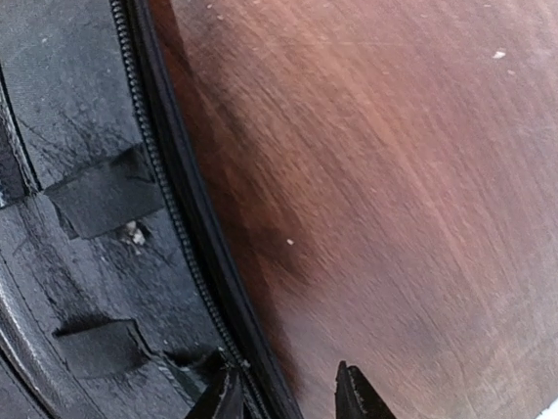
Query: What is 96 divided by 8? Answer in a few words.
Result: It is 12.
Query: Tell me the distance between the spot at (120, 171) and the case at pixel (64, 216).
Result: 0.026 m
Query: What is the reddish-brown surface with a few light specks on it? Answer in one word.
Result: Table
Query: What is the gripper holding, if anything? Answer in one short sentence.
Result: The gripper is not holding anything.
Query: Distance of the case at pixel (64, 216) from the lens?
Result: About 0.087 m from the camera.
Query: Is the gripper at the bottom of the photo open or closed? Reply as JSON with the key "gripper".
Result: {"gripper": "open"}
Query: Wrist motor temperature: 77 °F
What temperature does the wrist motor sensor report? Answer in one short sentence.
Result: The wrist motor temperature is 77 °F.
